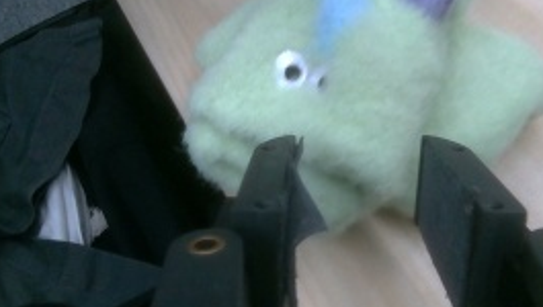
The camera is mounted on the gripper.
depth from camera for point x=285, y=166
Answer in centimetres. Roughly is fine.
9 cm
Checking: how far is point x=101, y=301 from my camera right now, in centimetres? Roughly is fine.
24 cm
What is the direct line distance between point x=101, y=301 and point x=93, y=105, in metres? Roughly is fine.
0.11 m
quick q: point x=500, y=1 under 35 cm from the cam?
yes
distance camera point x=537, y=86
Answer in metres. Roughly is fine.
0.13 m
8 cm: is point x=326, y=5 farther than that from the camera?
yes
